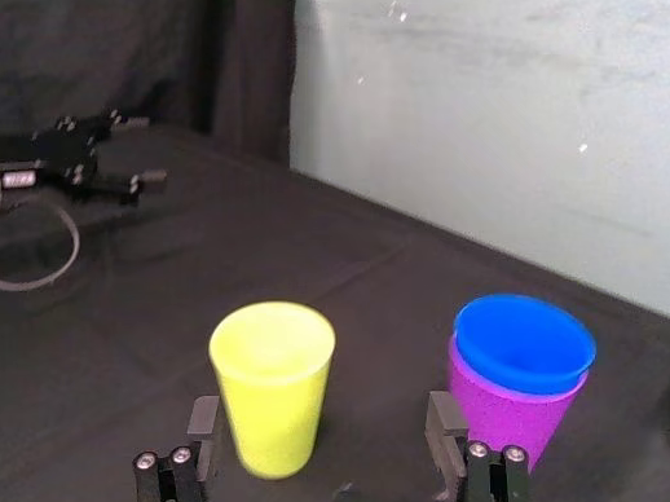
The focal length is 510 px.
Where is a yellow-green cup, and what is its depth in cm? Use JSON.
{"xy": [270, 349], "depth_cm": 29.6}
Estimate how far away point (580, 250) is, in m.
0.706
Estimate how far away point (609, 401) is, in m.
0.335
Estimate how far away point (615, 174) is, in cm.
64.0
